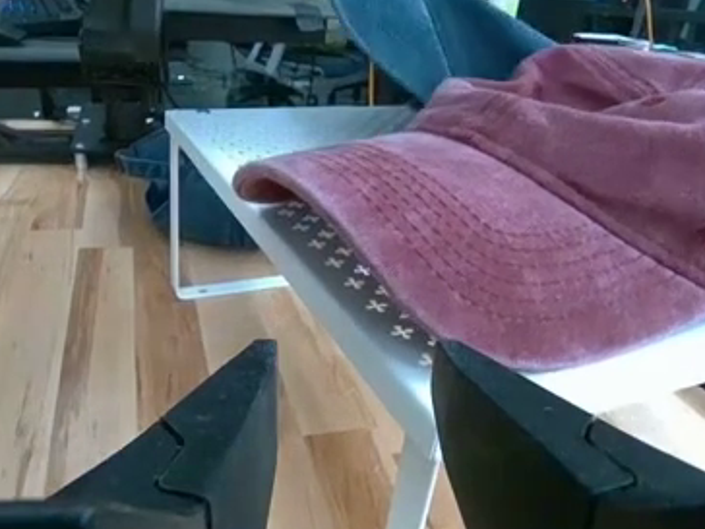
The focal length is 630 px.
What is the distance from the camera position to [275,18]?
3.482 feet

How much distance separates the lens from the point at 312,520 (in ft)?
0.964

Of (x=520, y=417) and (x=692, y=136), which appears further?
(x=692, y=136)

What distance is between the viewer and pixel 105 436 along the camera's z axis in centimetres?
32.2

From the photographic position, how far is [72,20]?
106.1 cm

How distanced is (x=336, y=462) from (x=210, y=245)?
10.45 inches

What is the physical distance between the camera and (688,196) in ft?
0.669

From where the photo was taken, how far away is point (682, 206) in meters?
0.204

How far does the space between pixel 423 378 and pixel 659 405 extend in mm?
301

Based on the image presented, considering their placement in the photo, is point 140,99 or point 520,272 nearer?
point 520,272

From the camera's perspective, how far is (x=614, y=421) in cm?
38.4

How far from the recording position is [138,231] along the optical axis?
55.1 cm

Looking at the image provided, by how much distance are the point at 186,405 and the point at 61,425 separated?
0.291 metres

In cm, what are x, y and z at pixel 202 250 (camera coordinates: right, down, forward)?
(-12.9, -1.2, 52.8)

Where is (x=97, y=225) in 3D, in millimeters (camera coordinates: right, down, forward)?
(-232, -35, 554)

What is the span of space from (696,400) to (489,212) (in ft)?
0.988

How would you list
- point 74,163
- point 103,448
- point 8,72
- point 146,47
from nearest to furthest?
point 103,448 → point 146,47 → point 74,163 → point 8,72

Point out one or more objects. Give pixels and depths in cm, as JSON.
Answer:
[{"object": "maroon cap", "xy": [603, 198], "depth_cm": 21.3}]
